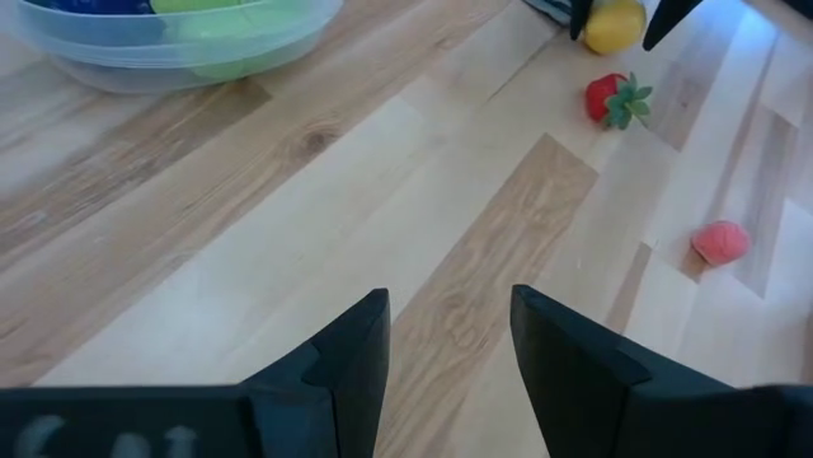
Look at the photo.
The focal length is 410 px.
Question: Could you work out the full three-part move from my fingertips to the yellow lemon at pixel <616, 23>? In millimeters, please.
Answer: right by 144 mm, up by 99 mm, forward by 247 mm

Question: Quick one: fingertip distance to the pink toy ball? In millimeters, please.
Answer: ~233 mm

